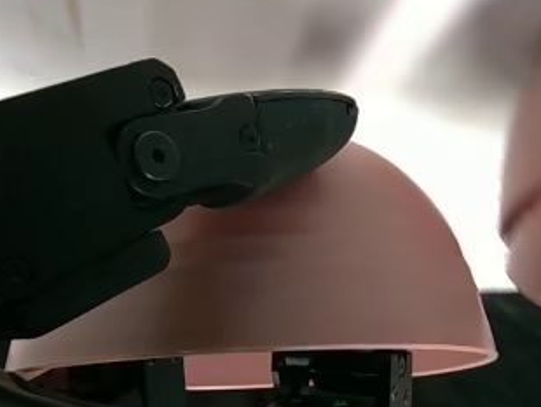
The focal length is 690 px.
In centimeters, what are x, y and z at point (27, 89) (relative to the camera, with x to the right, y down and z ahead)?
(-8.0, -3.7, 24.0)

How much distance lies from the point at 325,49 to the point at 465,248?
26.1 cm

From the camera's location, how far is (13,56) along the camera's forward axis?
0.732 feet

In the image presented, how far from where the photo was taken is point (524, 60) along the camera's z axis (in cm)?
24.8

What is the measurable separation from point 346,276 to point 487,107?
0.573 feet

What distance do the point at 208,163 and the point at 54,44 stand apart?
0.131m

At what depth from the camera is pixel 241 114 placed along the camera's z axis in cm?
11.4

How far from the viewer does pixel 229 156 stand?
0.112 m

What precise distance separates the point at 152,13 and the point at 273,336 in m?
0.122

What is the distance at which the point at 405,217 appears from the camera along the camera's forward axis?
0.469 feet

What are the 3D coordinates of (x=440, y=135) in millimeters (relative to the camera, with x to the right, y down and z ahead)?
(73, -29, 296)

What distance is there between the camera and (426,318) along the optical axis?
13.0 cm

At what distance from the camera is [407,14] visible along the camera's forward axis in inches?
8.64

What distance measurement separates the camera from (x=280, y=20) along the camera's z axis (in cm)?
21.7

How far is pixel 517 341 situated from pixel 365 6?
0.805m

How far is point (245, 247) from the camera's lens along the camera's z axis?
0.426ft

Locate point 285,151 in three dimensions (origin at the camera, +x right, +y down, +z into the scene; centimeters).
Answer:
(0.3, -0.9, 12.5)

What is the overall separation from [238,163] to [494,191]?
279mm
